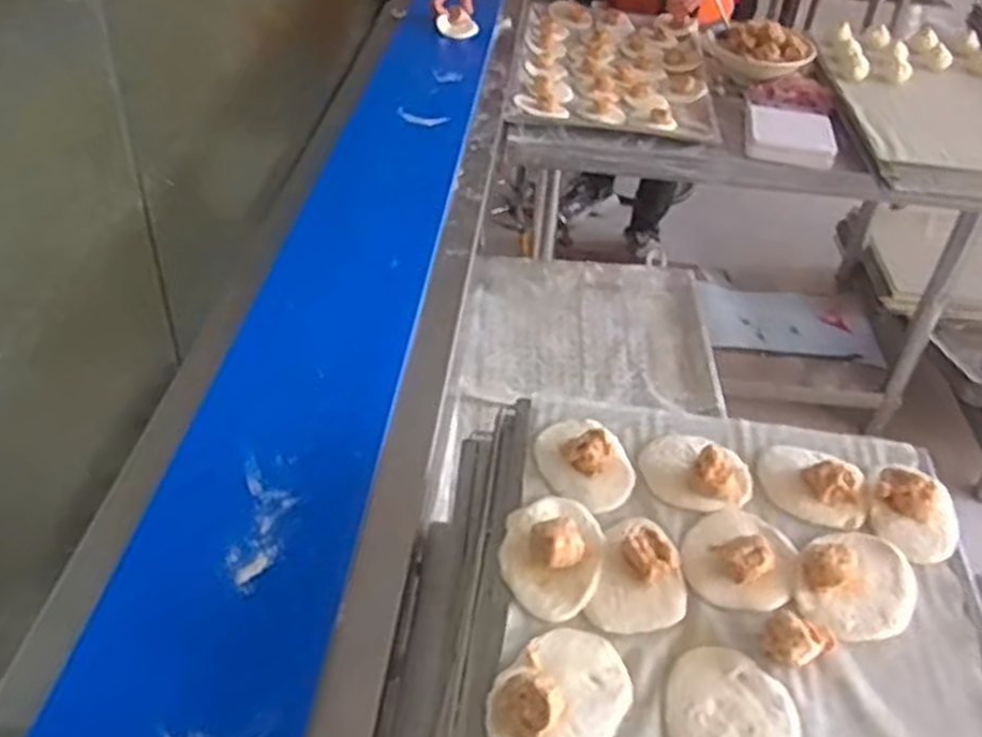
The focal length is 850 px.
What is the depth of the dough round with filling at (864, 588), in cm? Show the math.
Opposite edges: (794, 588), (918, 587)
Actual size: about 10.0 cm
Size in the image = sqrt((918 - 794)^2 + (588 - 587)^2) = 124 px
Distance = focal length * actual size / size in the image = 850 * 10.0 / 124 = 68.5 cm
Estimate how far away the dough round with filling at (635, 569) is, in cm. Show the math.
Opposite edges: (635, 517), (635, 635)
Actual size: about 9.4 cm
Size in the image = 635 - 517 = 118 px
Distance = focal length * actual size / size in the image = 850 * 9.4 / 118 = 67.7 cm
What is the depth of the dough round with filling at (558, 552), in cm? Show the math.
Opposite edges: (551, 495), (551, 625)
Actual size: about 10.5 cm
Size in the image = 625 - 495 = 130 px
Distance = focal length * actual size / size in the image = 850 * 10.5 / 130 = 68.7 cm
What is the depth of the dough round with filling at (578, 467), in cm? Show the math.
Opposite edges: (537, 468), (634, 468)
Actual size: about 8.8 cm
Size in the image = 634 - 537 = 97 px
Distance = focal length * actual size / size in the image = 850 * 8.8 / 97 = 77.1 cm
